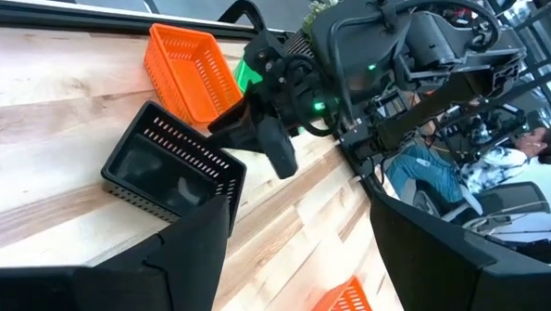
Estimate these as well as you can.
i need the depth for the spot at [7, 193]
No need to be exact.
11 in

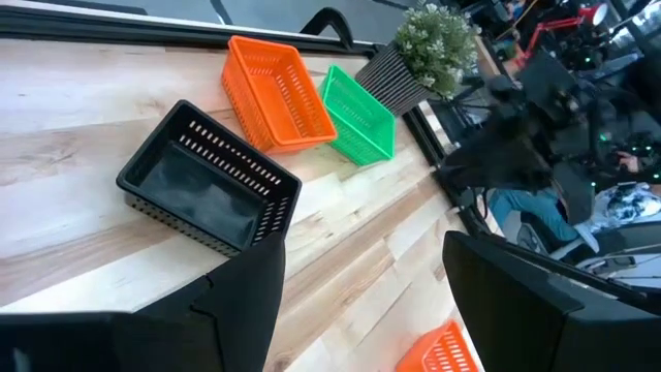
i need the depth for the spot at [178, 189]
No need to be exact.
14 in

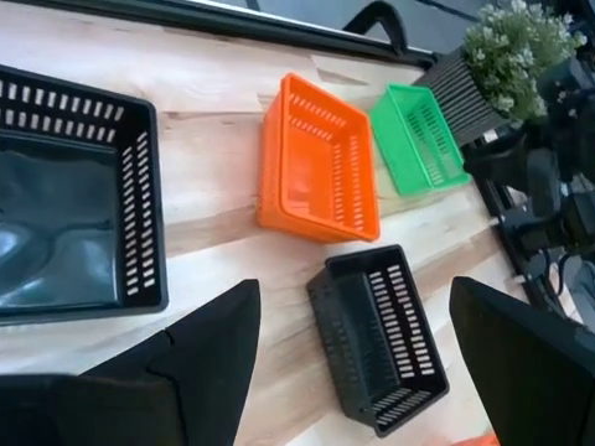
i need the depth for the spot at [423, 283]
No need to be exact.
20 in

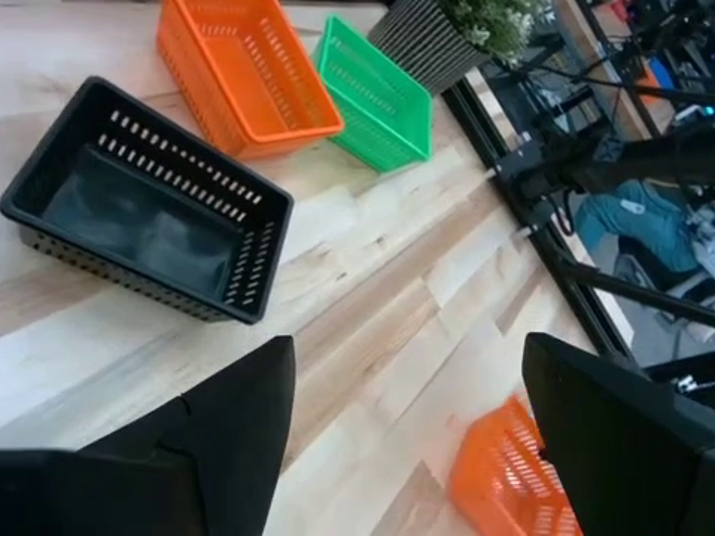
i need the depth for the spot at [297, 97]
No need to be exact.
18 in

